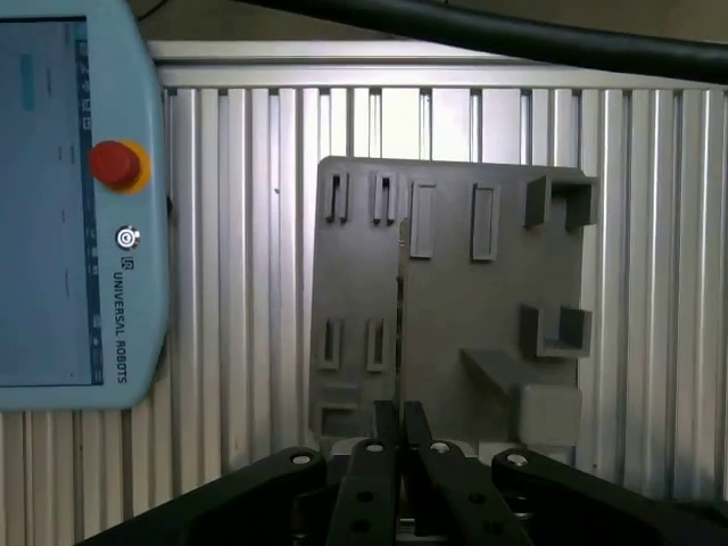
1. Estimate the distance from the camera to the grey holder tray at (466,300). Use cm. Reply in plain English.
34.6 centimetres from the camera.
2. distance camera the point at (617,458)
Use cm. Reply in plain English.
I'd estimate 35.8 centimetres.
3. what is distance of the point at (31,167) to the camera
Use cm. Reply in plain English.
I'd say 31.7 centimetres.
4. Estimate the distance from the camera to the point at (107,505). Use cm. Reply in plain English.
35.7 centimetres or so.
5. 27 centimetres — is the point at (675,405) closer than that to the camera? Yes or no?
no
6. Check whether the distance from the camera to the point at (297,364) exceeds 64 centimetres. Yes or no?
no
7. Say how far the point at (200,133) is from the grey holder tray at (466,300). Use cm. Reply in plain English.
Just about 24.6 centimetres.
